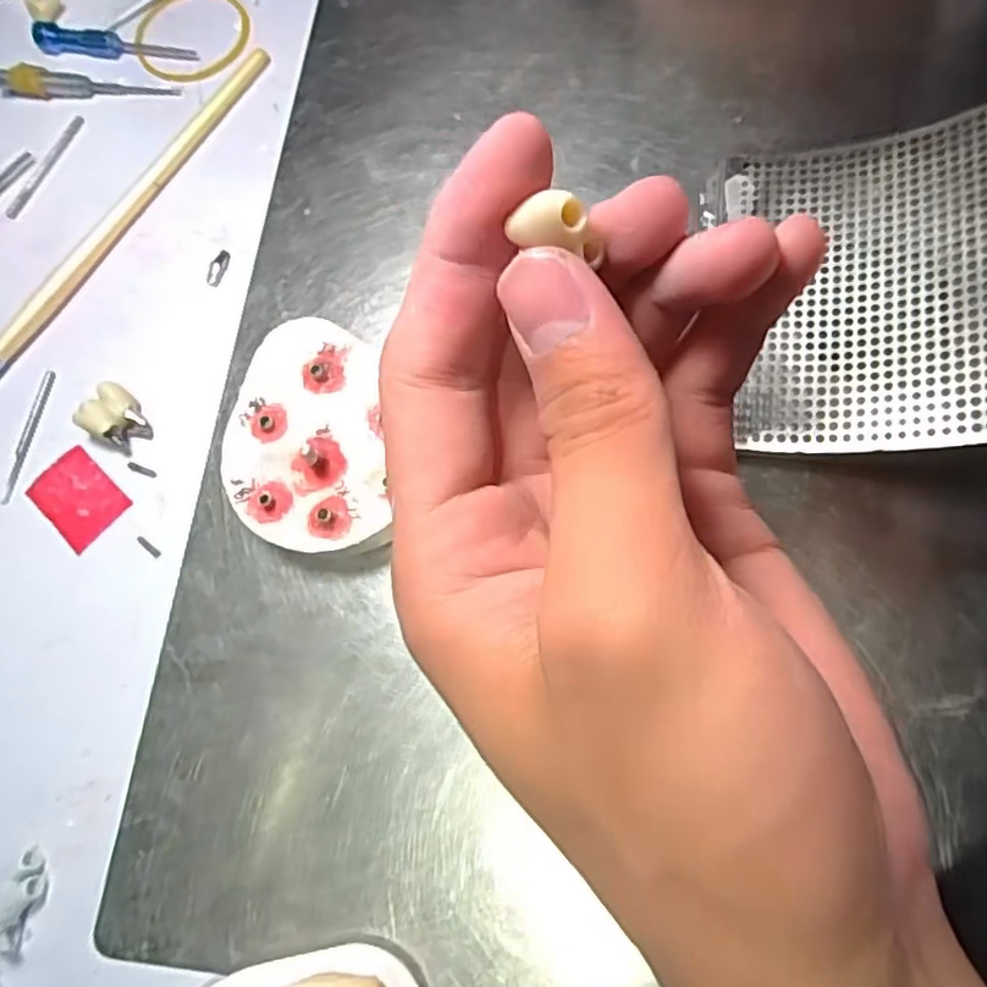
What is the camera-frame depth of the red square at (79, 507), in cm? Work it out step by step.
Edge pixels: (48, 467), (106, 530)
Real span across the view ≈ 2.5 cm
Span in the image = √((106 - 48)² + (530 - 467)²) = 86 px
Focal length ≈ 710 px
Distance from the camera = focal length × real span / span in the image = 710 × 2.5 / 86 = 20.6 cm
